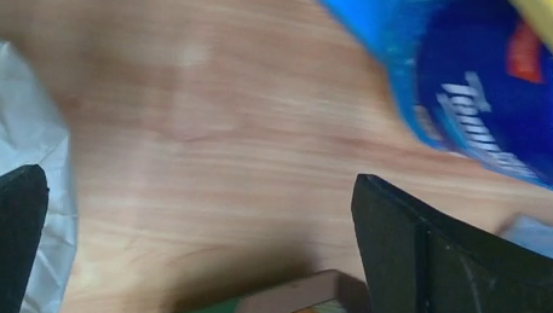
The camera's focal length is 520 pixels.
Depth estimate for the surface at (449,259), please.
9.0cm
